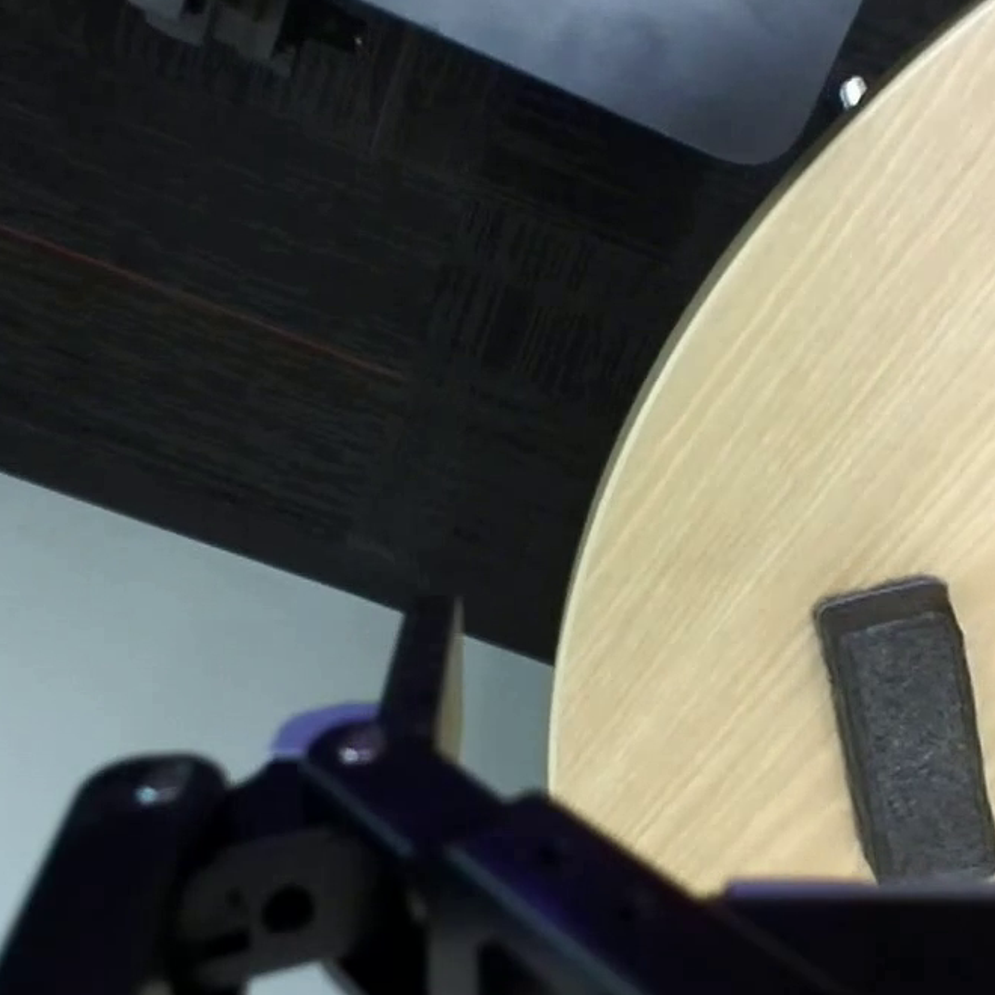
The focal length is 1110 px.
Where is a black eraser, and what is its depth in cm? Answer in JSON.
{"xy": [908, 722], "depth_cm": 42.4}
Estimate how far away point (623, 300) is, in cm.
112.7
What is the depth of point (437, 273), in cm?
112.4
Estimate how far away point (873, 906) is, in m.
0.094
